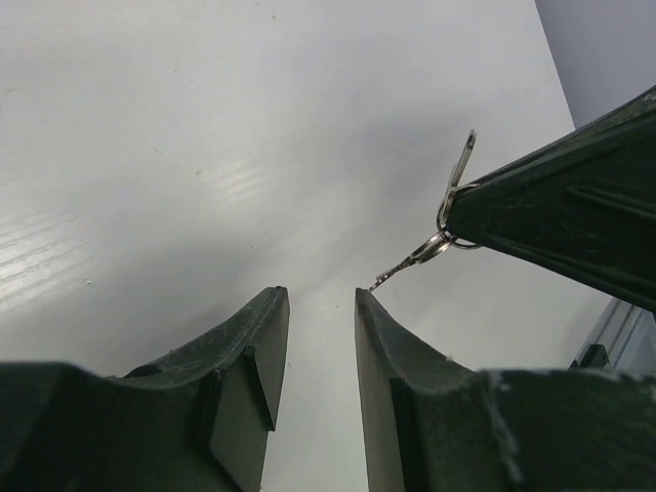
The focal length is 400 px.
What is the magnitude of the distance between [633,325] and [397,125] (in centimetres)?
47.1

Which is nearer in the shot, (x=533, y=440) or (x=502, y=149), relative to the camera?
(x=533, y=440)

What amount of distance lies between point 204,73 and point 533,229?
0.18 meters

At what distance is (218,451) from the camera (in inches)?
2.55

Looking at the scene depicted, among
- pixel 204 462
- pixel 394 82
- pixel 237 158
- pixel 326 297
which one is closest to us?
pixel 204 462

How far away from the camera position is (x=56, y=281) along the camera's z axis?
0.539ft

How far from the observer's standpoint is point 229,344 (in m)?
0.09

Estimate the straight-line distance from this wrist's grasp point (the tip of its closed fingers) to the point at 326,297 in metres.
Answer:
0.10

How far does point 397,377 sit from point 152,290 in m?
0.15

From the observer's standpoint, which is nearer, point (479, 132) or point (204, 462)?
point (204, 462)

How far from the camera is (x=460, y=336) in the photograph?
12.43 inches

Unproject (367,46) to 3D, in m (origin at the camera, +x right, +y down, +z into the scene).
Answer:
(0.026, -0.150, 0.294)

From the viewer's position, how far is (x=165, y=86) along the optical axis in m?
0.20

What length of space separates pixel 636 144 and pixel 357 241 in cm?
17.3

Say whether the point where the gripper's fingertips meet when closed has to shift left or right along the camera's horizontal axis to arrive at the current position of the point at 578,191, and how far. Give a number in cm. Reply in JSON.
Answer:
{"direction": "right", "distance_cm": 7.5}

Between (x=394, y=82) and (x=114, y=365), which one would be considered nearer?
(x=114, y=365)

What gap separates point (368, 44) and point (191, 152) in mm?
168

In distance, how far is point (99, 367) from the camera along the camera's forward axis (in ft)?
0.56

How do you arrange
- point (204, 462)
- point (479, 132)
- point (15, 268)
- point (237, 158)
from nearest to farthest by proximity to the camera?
point (204, 462)
point (15, 268)
point (237, 158)
point (479, 132)

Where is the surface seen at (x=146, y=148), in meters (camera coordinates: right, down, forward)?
(-0.090, -0.049, 0.192)

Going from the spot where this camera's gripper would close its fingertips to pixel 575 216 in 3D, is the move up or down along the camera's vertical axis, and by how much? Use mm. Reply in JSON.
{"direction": "up", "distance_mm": 26}

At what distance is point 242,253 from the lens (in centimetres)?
21.6

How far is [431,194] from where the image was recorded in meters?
0.32

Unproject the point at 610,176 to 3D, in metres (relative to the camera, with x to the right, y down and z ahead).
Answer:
(0.078, -0.020, 0.111)

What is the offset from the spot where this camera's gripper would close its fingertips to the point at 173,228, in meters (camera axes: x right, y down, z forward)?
(-0.073, -0.027, 0.046)

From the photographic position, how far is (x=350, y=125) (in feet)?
0.90
